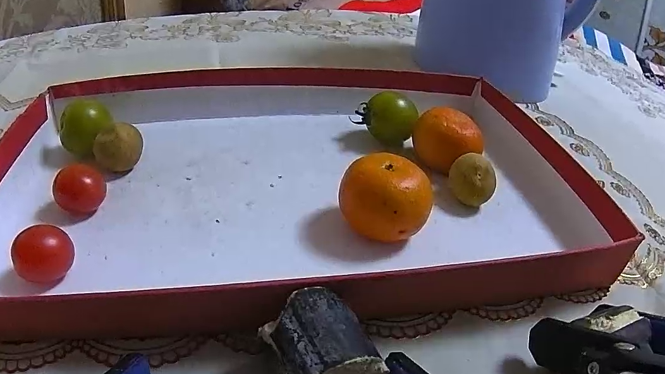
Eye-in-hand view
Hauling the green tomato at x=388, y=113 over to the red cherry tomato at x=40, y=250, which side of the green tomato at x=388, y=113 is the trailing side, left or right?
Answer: right
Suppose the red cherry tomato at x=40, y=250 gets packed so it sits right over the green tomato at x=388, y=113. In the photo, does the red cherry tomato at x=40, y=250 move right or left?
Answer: right
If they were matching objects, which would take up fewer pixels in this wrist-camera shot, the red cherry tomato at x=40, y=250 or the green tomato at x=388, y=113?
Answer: the green tomato
